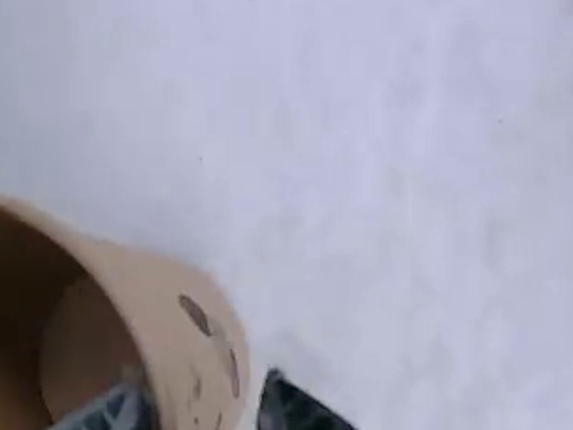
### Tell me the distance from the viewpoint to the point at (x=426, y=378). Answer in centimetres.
18.6 centimetres.

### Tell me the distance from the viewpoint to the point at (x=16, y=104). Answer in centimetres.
21.8 centimetres.

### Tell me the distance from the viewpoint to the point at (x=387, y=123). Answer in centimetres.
19.1 centimetres.

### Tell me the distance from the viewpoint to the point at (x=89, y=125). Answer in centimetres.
21.1 centimetres.

